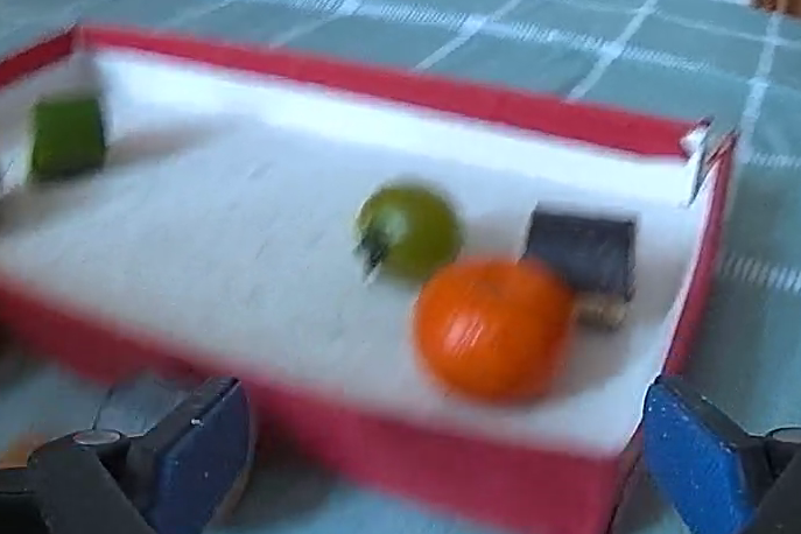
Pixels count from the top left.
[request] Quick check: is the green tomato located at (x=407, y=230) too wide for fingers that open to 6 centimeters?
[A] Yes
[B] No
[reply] B
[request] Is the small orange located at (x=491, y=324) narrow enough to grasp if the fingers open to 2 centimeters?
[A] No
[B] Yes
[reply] A
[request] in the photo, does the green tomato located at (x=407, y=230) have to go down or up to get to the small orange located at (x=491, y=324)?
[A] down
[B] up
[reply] A
